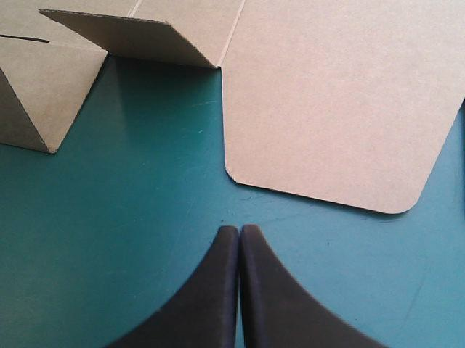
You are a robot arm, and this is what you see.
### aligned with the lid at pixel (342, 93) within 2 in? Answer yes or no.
no

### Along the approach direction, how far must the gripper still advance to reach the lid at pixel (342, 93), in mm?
164

